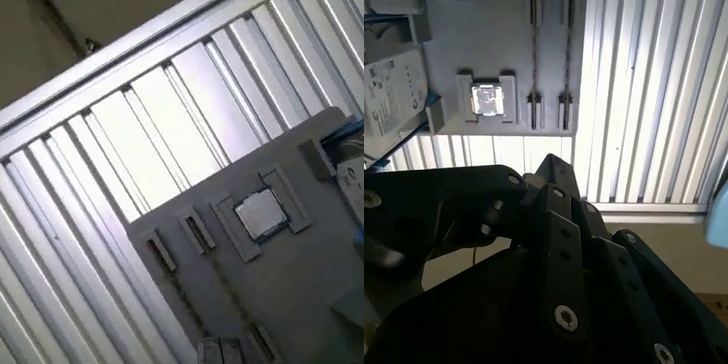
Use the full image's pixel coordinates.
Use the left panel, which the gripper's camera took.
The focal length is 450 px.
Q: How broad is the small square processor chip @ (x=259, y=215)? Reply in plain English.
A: Side to side, the width of the small square processor chip @ (x=259, y=215) is about 1.3 inches.
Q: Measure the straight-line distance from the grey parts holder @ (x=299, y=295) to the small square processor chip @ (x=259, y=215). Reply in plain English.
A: The small square processor chip @ (x=259, y=215) lies at a distance from the grey parts holder @ (x=299, y=295) of about 3.0 inches.
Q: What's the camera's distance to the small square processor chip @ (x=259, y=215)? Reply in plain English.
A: In camera coordinates, the small square processor chip @ (x=259, y=215) has a depth of 14.0 inches.
